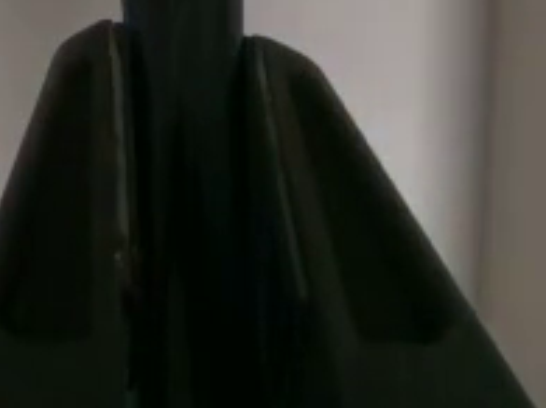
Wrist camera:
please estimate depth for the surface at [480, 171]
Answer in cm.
41.9cm.

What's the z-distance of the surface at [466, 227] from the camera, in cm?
41.6cm.

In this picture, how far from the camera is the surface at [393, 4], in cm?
40.3cm.

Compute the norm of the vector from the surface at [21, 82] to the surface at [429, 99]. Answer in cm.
17.9cm.

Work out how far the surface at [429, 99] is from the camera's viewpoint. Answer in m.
0.414m.

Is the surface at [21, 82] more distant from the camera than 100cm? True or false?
False.

